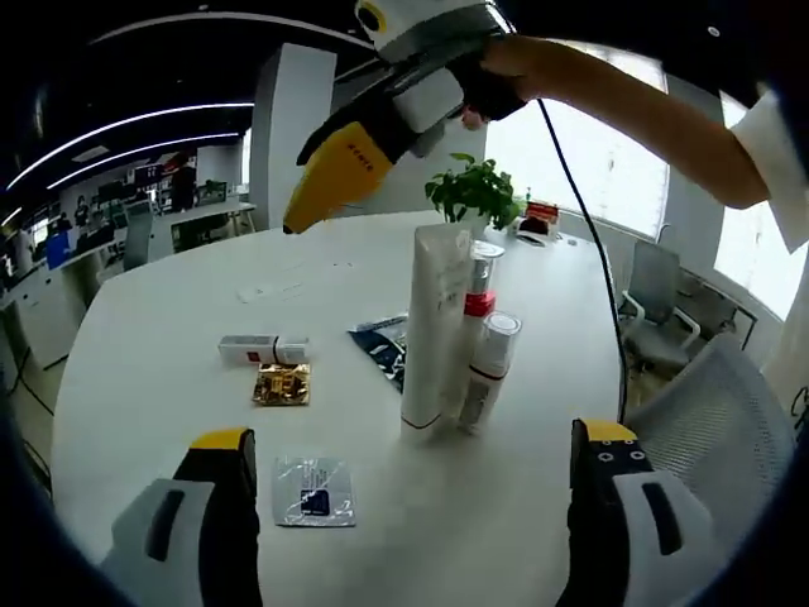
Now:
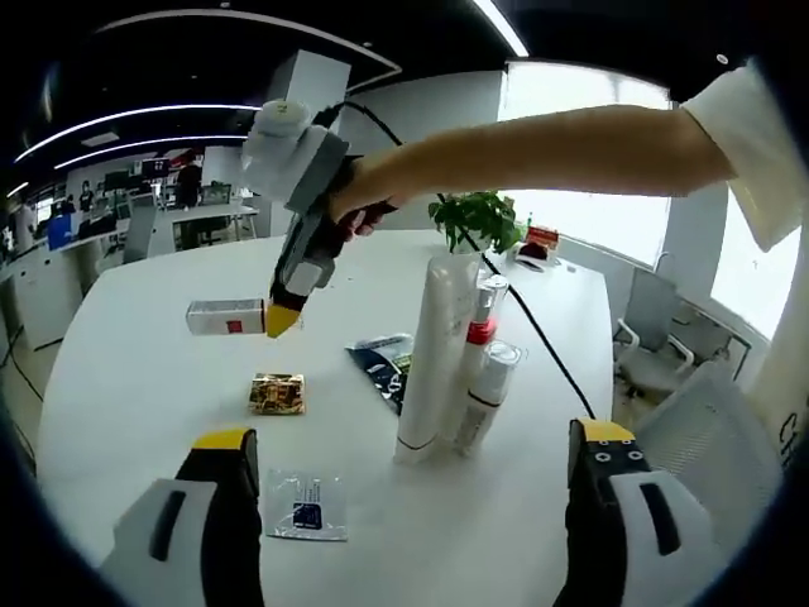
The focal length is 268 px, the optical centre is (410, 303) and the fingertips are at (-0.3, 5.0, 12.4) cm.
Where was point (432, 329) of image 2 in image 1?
[426, 301]
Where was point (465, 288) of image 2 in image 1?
[458, 258]
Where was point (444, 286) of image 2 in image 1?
[434, 256]
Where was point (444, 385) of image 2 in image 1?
[443, 358]
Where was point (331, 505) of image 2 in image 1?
[338, 490]
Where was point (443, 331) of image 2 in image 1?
[436, 303]
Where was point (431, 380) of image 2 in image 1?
[429, 354]
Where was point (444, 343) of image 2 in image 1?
[439, 315]
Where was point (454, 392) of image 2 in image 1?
[454, 366]
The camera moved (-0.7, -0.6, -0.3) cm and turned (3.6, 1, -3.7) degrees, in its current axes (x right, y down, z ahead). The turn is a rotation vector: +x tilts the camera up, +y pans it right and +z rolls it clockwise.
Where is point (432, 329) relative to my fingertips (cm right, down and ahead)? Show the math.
Match in image 1: (426, 301)
Lens distortion: too large to triangulate
Depth ≈ 15.1 cm
Right of the camera = (x − centre x) × depth / focal length = (432 − 410) × 15.1 / 268 = 1.2 cm
Down from the camera = (y − centre y) × depth / focal length = (329 − 303) × 15.1 / 268 = 1.5 cm
Offset = (right, down, depth) − fingertips = (1.2, 1.5, 15.1) − (-0.3, 5.0, 12.4) = (1.5, -3.5, 2.7) cm
Between the fingers? no
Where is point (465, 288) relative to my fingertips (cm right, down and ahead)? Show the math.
Match in image 1: (458, 258)
Lens distortion: small
Without the rotation = (458, 258) rotated by (-3.6, -1, 3.7) degrees = (455, 278)
Disparity in x = 455 − 465 = -10 px
Pixels from centre = 455 − 410 = 45 px
Depth = (focal length × move right − pixels from centre × move ahead) / disparity = (268 × (-0.7) − 45 × (-0.3)) / (-10) = (-187.6 − (-13.5)) / (-10) = -174.1 / (-10) = 17.4 cm
Right of the camera = (x − centre x) × depth / focal length = (465 − 410) × 17.4 / 268 = 3.6 cm
Down from the camera = (y − centre y) × depth / focal length = (288 − 303) × 17.4 / 268 = -1.0 cm
Offset = (right, down, depth) − fingertips = (3.6, -1.0, 17.4) − (-0.3, 5.0, 12.4) = (3.9, -6.0, 5.0) cm
Between the fingers? no
